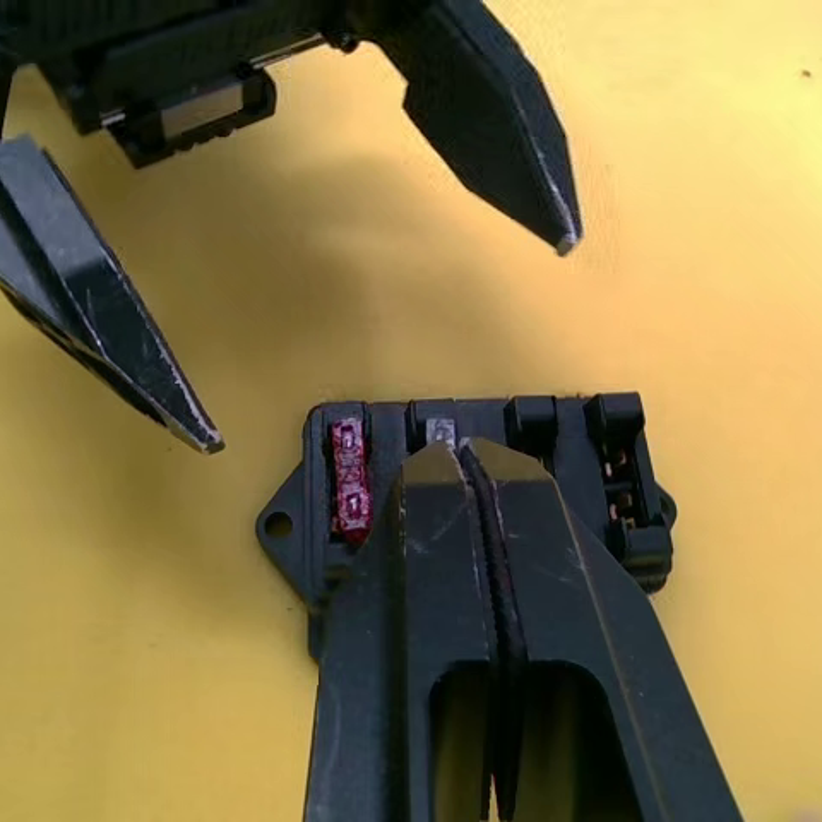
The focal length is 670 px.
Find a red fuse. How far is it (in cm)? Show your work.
Pixel: (350, 446)
Opposite edges: (349, 418), (353, 543)
Size in pixels = sqrt((353 - 349)**2 + (543 - 418)**2) = 125 px
Physical size ~ 2.4 cm
Depth = focal length * physical size / size in pixels = 670 * 2.4 / 125 = 12.9 cm
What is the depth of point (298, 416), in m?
0.144
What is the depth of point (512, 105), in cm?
12.4
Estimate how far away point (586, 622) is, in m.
0.061
